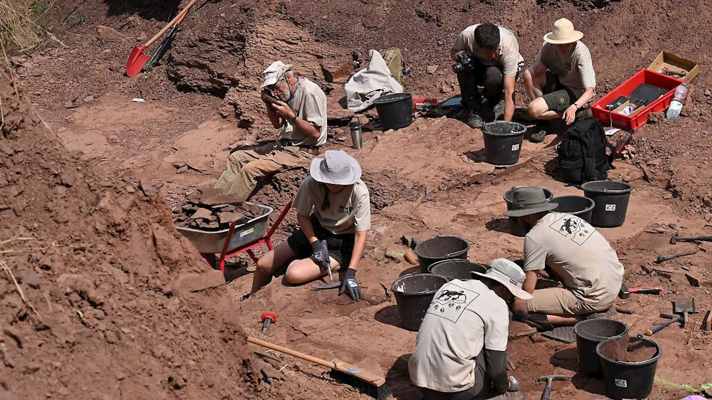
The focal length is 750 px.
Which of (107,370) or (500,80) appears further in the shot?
(500,80)

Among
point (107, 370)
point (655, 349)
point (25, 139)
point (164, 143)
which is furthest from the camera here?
point (164, 143)

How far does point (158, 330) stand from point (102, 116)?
9179 mm

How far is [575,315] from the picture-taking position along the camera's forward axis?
5559 mm

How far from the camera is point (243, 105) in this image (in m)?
11.1

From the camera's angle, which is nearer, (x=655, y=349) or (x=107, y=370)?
(x=107, y=370)

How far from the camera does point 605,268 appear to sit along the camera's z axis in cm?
541

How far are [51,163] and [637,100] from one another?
23.2ft

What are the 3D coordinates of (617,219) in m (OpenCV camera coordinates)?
(2.45, 0.18, 7.07)

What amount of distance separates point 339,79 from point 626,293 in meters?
6.42

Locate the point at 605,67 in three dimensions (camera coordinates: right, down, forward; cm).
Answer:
(323, -172, 977)

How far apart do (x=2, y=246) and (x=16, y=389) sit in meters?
0.85

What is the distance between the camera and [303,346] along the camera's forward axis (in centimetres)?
551

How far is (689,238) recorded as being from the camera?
6.72m

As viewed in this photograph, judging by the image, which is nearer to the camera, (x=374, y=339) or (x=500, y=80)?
(x=374, y=339)

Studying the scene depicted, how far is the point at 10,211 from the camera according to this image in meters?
3.74

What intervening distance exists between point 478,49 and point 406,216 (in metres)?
2.51

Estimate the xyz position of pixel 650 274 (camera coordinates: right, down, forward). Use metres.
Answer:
(2.45, 0.62, 6.27)

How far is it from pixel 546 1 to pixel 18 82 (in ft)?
27.7

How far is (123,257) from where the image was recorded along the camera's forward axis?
3861 mm

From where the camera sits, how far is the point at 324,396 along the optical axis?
462 centimetres

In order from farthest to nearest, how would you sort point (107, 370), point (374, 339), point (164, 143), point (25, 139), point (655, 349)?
point (164, 143) → point (374, 339) → point (655, 349) → point (25, 139) → point (107, 370)

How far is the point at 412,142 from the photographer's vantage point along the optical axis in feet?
30.0
